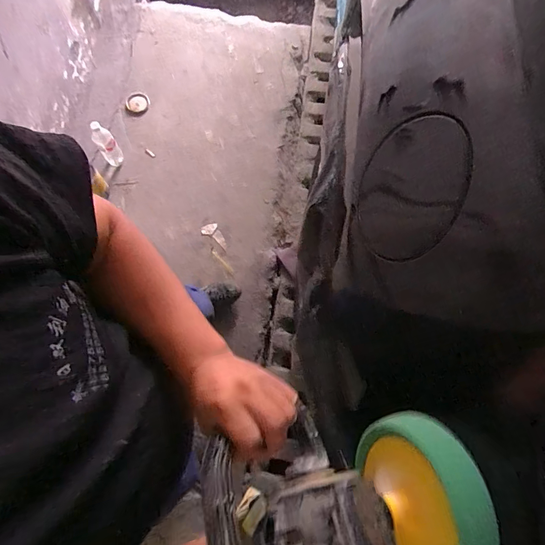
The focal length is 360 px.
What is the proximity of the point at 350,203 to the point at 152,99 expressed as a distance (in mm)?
1327

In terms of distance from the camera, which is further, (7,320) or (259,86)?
(259,86)

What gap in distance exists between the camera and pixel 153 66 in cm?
160.0

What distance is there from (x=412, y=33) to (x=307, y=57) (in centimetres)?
138.4

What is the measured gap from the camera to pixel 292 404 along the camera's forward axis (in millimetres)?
343

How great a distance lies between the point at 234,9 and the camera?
6.694ft

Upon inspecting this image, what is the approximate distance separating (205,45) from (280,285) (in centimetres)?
113.5

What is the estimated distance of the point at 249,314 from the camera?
1.404 metres

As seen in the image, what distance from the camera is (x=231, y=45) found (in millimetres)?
1636

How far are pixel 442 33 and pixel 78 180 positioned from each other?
0.546 metres

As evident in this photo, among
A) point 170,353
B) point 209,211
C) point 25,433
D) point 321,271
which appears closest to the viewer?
point 25,433

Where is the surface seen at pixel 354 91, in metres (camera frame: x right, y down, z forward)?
(0.143, -0.316, 0.631)

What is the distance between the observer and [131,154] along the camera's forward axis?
1.522m

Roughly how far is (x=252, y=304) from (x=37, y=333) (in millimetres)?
1197

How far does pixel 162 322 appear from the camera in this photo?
380 mm

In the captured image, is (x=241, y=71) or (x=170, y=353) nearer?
(x=170, y=353)

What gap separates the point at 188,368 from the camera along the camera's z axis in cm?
36.2

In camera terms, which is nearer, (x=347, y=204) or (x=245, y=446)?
(x=245, y=446)

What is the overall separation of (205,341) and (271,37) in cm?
178.2

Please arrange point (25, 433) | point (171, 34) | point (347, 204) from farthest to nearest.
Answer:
point (171, 34)
point (347, 204)
point (25, 433)

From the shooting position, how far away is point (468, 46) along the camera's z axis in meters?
0.528

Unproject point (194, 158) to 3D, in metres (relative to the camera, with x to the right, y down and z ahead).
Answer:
(-0.327, -0.480, 1.521)

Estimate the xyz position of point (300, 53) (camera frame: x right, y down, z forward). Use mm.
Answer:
(134, -1053, 1744)
